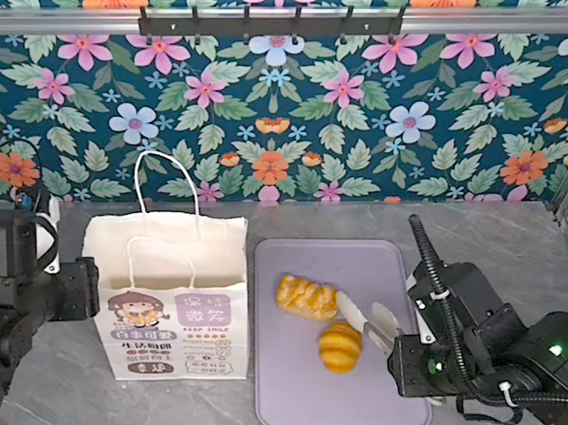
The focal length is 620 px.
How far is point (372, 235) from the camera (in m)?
1.184
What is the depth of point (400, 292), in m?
1.091
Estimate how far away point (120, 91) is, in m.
1.070
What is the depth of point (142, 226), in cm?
85.8
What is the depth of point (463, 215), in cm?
122.4
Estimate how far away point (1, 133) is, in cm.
114.0
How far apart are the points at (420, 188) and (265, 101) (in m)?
0.375
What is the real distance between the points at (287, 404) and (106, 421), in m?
0.281
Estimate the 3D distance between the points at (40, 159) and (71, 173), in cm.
6.4
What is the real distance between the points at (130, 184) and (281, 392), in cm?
53.3
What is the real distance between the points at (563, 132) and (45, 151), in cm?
96.7
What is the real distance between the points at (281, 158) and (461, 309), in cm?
69.0
